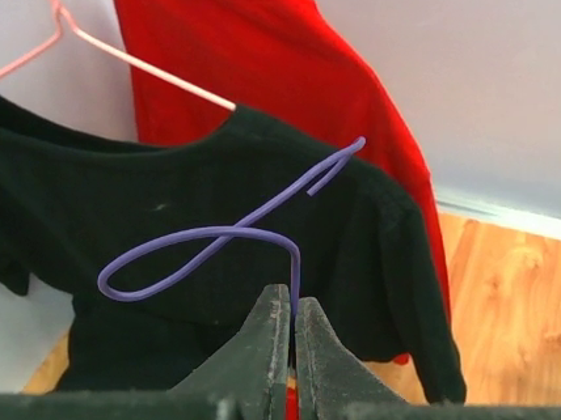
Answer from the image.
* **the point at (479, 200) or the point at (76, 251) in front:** the point at (76, 251)
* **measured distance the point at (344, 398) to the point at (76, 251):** 0.506 meters
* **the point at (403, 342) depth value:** 0.438 meters
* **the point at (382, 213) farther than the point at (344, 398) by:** 0.288 meters
